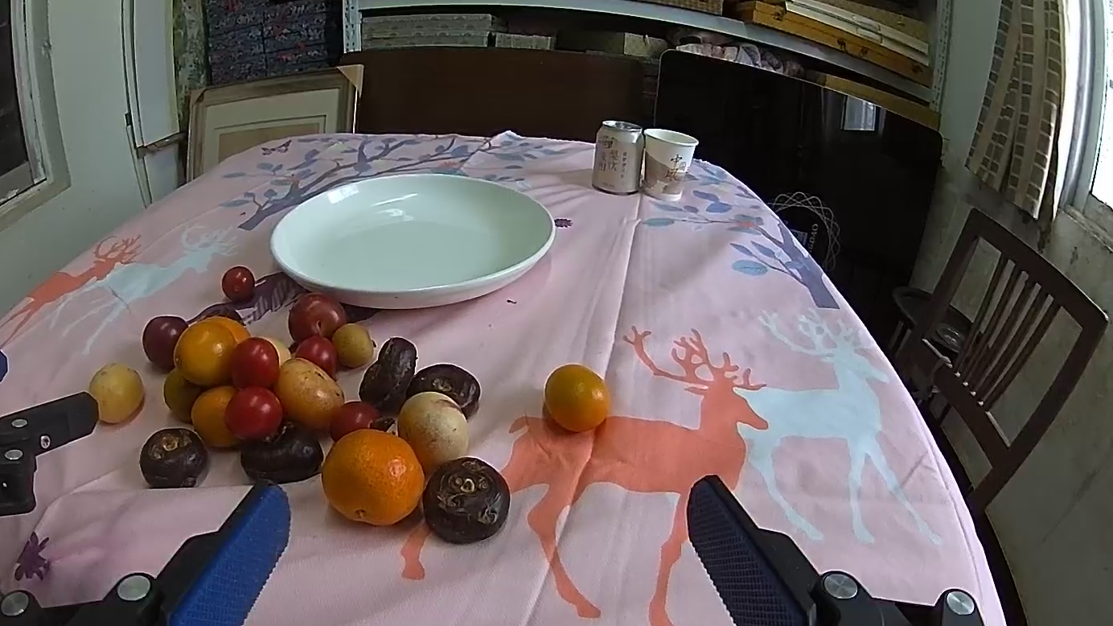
**Question:** Which half, top or bottom, does the fruit at (115, 389) occupy after the frame is given a three-quarter turn clockwise?
**Answer:** bottom

**Question:** If the arm reached for the image centre instead of the fruit at (115, 389), which way would it be off from the fruit at (115, 389), left or right?
**Answer:** right

**Question:** Which vertical edge of the frame is the closest one to the orange at (374, 479), right or left?
**Answer:** left

**Question:** Which side of the can at (619, 142), right or left in the camera view, faces away from the orange at (374, 479)?
**Answer:** right

